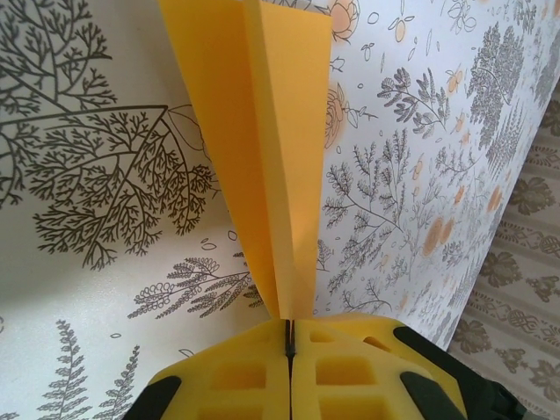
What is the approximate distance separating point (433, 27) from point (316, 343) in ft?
0.610

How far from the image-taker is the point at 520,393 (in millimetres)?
585

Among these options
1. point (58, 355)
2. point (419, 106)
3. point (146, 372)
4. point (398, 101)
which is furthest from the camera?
point (419, 106)

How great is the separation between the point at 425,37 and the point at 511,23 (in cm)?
15.9

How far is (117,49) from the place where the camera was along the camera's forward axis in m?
0.080

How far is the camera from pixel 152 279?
10.8 cm

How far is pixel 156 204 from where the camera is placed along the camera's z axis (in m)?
0.100

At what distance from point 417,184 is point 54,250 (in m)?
0.222

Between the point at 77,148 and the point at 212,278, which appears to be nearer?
the point at 77,148

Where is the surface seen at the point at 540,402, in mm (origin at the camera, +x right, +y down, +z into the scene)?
(438, 325, 566)

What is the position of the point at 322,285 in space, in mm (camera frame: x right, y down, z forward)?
(23, 42, 190)

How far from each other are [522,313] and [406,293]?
424 millimetres

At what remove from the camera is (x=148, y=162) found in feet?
0.309

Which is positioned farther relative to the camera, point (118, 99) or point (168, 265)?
point (168, 265)

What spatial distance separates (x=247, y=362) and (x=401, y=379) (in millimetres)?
30

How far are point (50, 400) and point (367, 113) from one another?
163mm

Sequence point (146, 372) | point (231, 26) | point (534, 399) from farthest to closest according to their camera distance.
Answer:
point (534, 399) > point (146, 372) > point (231, 26)

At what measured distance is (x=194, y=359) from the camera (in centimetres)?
6.9

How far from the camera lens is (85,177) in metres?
0.084

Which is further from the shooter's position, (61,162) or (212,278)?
(212,278)

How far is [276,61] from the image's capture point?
7.1 centimetres

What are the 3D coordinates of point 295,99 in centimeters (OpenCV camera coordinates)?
(0.4, -2.5, 7.8)

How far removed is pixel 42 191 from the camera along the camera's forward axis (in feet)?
0.256
